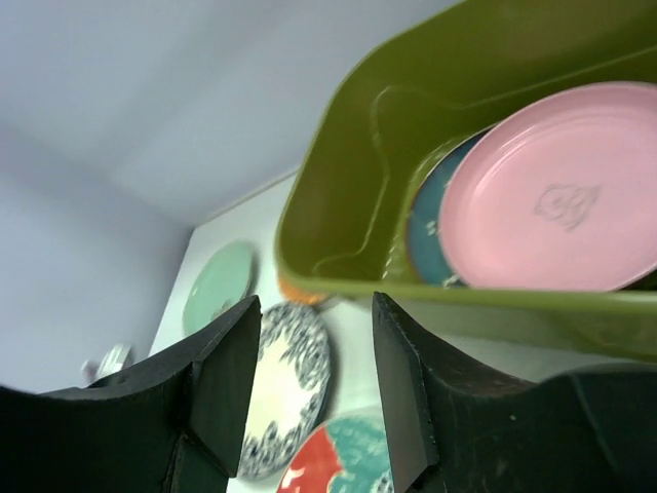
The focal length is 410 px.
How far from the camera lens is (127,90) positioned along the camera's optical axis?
27.10 inches

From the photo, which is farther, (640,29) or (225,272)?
(225,272)

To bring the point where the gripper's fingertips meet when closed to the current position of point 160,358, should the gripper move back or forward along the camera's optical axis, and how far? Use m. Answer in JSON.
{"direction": "back", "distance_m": 0.062}

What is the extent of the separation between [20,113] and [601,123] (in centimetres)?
94.7

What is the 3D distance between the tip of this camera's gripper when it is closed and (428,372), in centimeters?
7.7

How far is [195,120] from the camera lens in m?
0.727

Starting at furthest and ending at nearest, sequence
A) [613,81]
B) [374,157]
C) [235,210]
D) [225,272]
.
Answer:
[235,210] > [225,272] > [374,157] > [613,81]

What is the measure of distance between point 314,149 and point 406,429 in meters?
0.347

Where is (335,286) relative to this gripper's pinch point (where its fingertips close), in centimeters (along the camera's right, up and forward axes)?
(0.8, -0.6, 13.7)

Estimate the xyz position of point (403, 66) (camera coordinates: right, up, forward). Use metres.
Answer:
(0.076, 0.190, 0.419)

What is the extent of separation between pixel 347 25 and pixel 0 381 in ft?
2.672

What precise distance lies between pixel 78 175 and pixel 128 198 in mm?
112

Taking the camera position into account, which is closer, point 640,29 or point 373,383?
point 640,29

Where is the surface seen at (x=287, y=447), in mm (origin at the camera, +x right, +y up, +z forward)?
(-49, -225, 460)

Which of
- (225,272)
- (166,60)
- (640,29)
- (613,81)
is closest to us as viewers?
(640,29)

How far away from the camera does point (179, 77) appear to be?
2.134 feet

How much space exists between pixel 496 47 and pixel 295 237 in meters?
0.257

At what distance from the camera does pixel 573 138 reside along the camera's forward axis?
343 millimetres

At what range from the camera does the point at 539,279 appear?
1.021 feet

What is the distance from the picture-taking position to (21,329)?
2.416 ft

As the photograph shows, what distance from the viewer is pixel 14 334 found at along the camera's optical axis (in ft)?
2.390

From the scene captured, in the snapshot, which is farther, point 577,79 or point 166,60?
point 166,60

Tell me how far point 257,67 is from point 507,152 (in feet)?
1.345

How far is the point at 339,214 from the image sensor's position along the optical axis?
1.374ft

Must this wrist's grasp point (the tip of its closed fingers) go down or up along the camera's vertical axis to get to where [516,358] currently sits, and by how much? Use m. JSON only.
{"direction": "down", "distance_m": 0.073}

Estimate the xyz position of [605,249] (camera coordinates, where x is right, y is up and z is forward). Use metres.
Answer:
(0.197, 0.000, 0.287)

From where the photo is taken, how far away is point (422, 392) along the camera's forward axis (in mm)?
70
